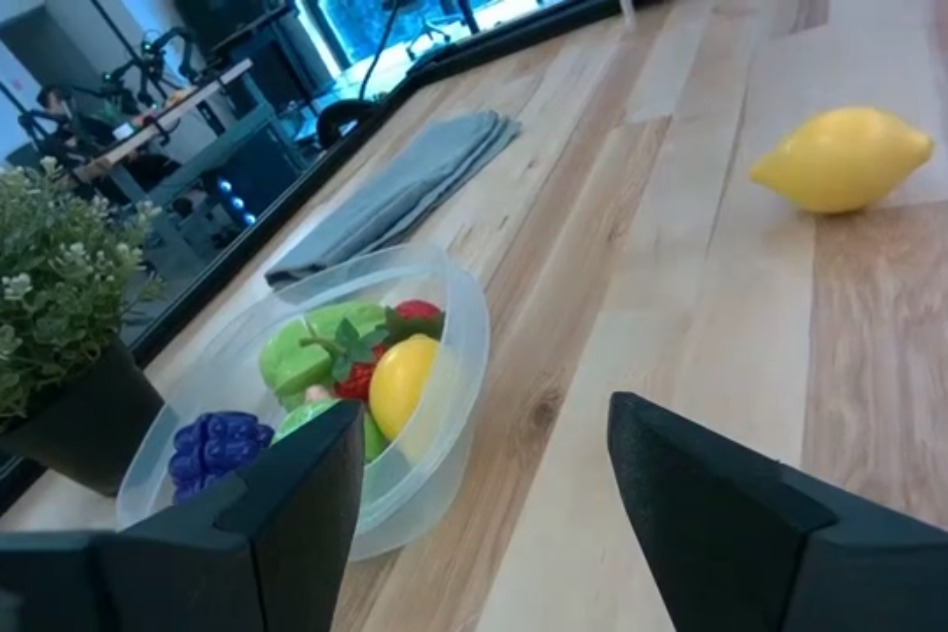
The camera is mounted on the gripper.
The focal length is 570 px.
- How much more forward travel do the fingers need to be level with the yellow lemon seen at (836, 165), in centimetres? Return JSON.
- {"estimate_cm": 14.9}
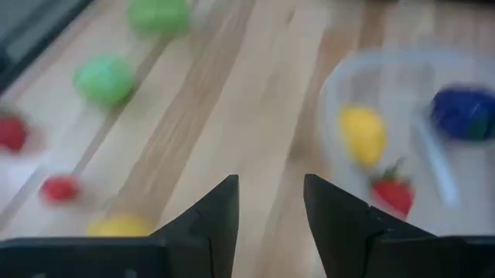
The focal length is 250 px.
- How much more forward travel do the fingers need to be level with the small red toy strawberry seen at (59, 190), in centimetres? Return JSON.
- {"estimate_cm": 8.1}
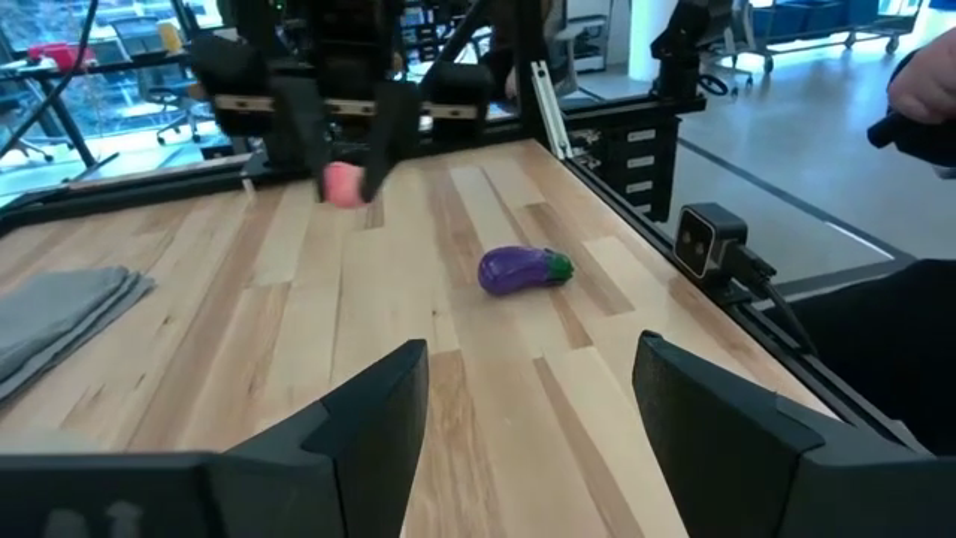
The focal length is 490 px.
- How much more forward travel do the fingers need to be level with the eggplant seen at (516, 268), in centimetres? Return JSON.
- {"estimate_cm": 26.6}
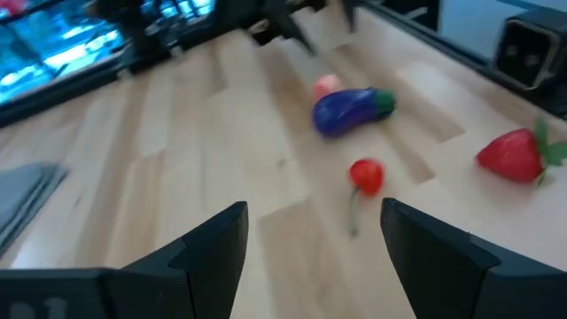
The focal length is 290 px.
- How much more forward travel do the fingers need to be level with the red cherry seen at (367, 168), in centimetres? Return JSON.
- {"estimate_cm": 9.4}
